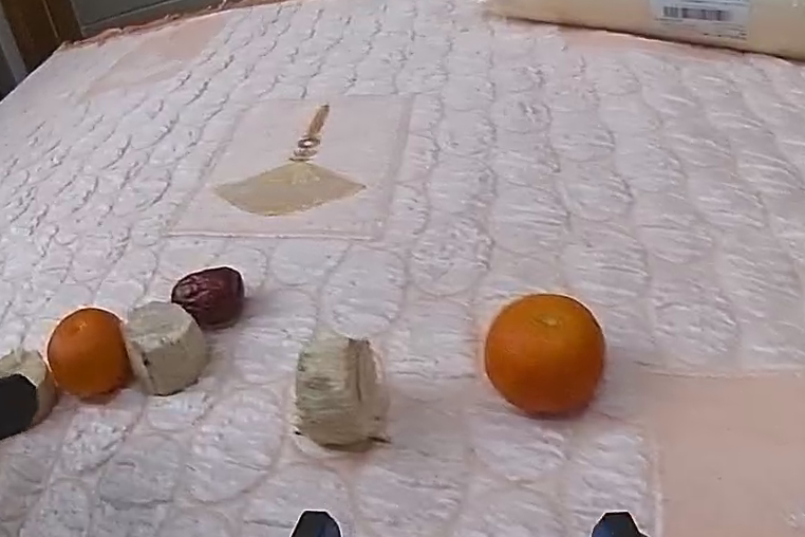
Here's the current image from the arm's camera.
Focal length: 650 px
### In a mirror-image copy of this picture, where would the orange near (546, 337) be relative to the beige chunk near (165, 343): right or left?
left

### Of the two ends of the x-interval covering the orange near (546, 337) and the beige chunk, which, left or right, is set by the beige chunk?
left

